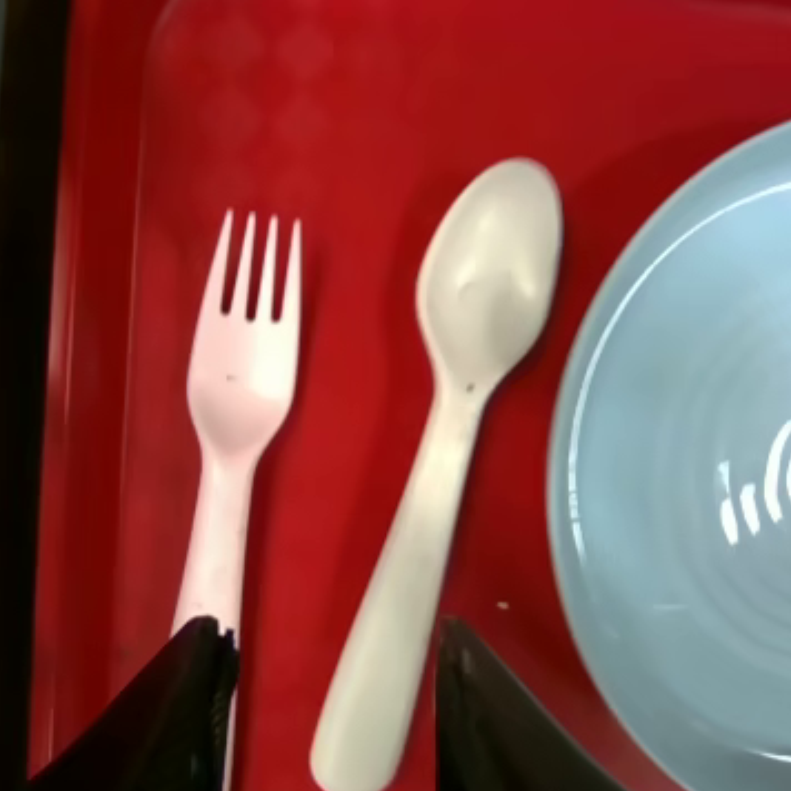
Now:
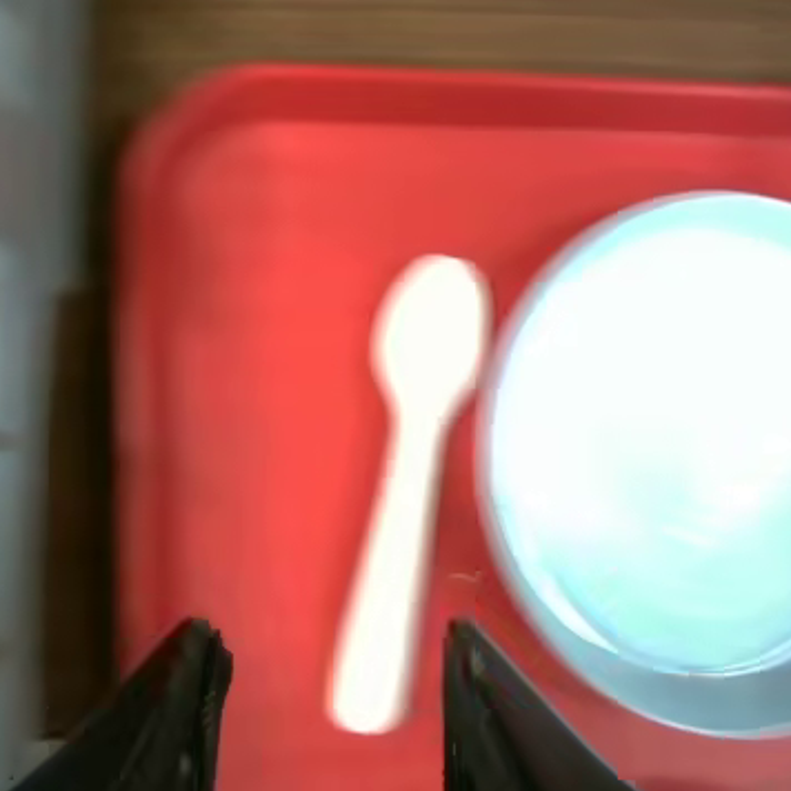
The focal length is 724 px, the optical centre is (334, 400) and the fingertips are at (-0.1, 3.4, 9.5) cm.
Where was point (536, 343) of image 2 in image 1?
[643, 295]
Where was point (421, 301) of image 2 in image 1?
[487, 222]
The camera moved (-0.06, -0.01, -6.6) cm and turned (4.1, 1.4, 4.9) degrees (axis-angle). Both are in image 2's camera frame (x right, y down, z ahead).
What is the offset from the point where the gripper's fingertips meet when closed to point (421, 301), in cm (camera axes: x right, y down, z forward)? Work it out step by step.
In image 1: (487, 222)
Lens distortion: small
Corrected for the turn = (487, 222) rotated by (-4.1, -1.4, -4.9) degrees = (453, 265)
Shift in y = 265 − 301 = -36 px
Pixels from centre = 265 − 400 = -135 px
Depth = (focal length × move down − pixels from centre × move ahead) ÷ shift = (724 × (-0.01) − (-135) × (-6.6)) ÷ (-36) = (-7.24 − 891) ÷ (-36) = -898.24 ÷ (-36) = 25.0 cm
Right of the camera = (x − centre x) × depth ÷ focal length = (421 − 334) × 25.0 ÷ 724 = 3.0 cm
Down from the camera = (y − centre y) × depth ÷ focal length = (301 − 400) × 25.0 ÷ 724 = -3.4 cm
Offset = (right, down, depth) − fingertips = (3.0, -3.4, 25.0) − (-0.1, 3.4, 9.5) = (3.1, -6.8, 15.5) cm
If I closed now, would that point be between the fingertips? no
